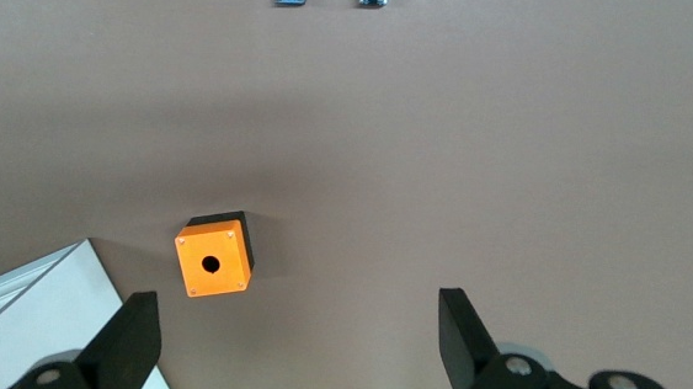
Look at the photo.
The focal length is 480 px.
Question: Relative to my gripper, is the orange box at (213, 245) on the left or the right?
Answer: left

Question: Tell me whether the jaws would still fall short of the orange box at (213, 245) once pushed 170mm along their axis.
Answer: Yes

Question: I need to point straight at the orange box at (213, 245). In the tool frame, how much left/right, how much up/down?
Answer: 122mm left, 126mm down

